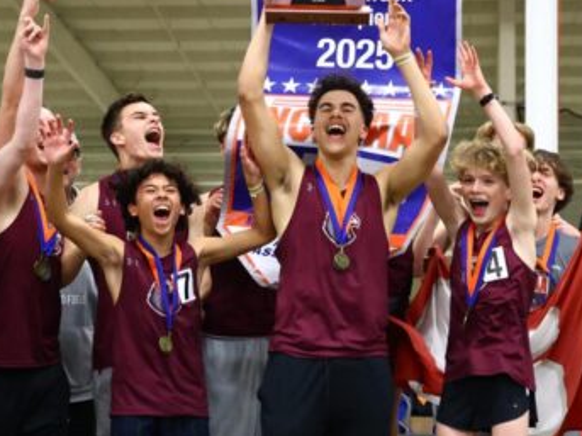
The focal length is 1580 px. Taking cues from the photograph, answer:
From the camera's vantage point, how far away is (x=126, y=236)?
508 centimetres

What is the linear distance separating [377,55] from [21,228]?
137 centimetres

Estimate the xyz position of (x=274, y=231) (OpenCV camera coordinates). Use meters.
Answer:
(-0.05, 0.04, 4.93)

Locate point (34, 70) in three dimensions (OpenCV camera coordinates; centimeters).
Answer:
(-77, -44, 477)

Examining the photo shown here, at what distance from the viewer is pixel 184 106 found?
79.2 feet

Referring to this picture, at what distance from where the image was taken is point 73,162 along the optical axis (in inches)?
210

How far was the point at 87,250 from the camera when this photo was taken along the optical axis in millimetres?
4989

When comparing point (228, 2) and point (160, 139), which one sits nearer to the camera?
point (160, 139)

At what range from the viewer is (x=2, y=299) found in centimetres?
491

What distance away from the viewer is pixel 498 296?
4.79m

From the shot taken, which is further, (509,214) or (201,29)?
(201,29)

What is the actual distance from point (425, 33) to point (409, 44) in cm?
42

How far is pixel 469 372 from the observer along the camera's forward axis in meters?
4.75

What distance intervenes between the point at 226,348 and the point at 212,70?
17.1 metres

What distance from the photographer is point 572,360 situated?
17.0 ft

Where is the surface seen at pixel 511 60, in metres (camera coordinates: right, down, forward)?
(2.37, -1.69, 17.10)

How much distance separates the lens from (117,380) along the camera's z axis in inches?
193

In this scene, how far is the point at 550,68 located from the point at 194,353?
1.56m

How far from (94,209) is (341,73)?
95 centimetres

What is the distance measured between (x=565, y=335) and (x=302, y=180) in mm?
1046
